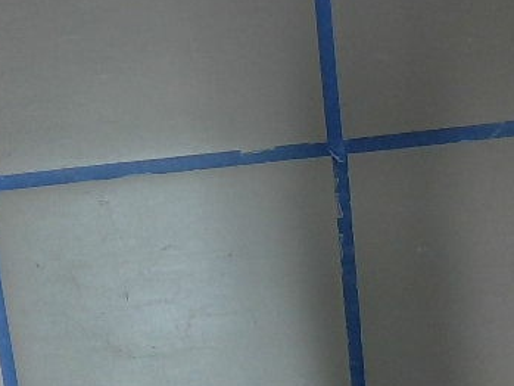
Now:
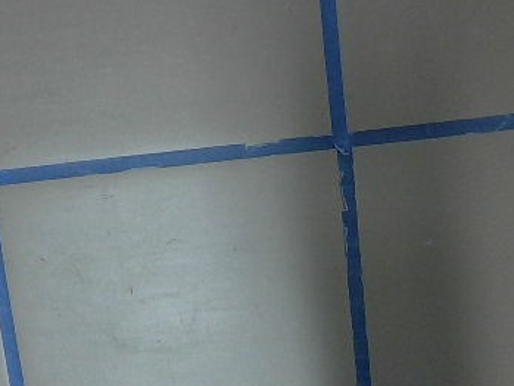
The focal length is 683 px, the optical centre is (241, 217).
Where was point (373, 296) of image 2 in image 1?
[368, 303]
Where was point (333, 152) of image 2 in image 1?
[328, 159]
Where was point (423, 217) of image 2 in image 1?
[418, 224]
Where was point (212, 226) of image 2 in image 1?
[208, 232]
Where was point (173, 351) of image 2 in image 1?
[168, 357]
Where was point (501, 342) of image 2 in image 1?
[495, 348]
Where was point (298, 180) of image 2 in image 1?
[293, 187]
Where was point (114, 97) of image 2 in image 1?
[110, 104]
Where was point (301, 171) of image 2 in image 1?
[296, 178]
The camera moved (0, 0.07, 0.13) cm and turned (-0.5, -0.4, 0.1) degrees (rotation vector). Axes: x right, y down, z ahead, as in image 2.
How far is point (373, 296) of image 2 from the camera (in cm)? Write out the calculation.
In image 1: (368, 303)
Lens distortion: small
Without the rotation = (368, 303) rotated by (0.5, 0.4, -0.1) degrees = (373, 297)
Parallax in y = 297 - 296 = 1 px, too small to triangulate
Depth ≈ 46.3 cm
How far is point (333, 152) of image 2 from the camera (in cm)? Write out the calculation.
In image 1: (328, 159)
Lens distortion: small
Without the rotation = (328, 159) rotated by (0.5, 0.4, -0.1) degrees = (333, 153)
Parallax in y = 153 - 152 = 1 px, too small to triangulate
Depth ≈ 44.7 cm
